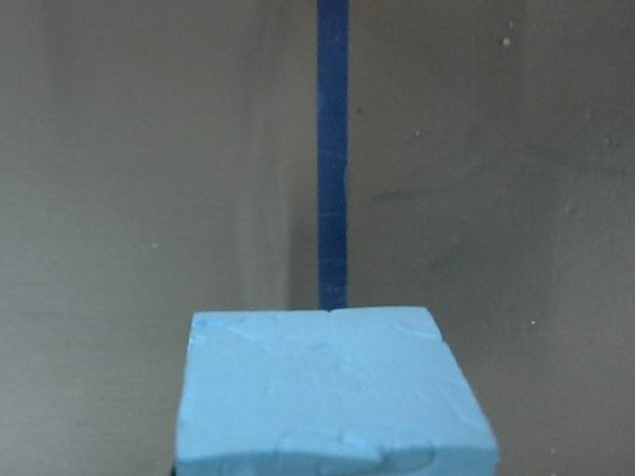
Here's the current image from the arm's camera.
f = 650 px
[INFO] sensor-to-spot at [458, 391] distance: 5.4 inches
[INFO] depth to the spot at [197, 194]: 8.5 inches
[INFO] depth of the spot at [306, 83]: 8.3 inches
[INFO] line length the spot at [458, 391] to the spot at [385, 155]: 4.0 inches
